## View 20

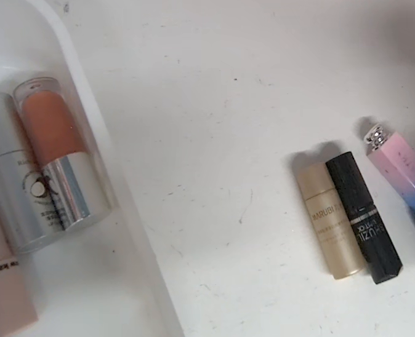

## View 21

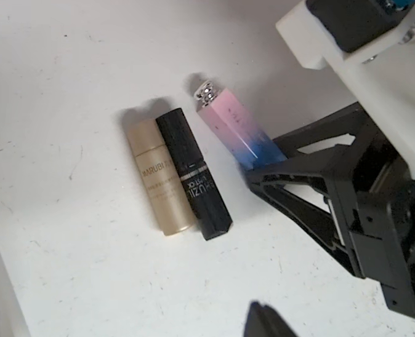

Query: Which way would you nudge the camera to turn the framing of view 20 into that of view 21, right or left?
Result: Right
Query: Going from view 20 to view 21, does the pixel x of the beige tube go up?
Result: No
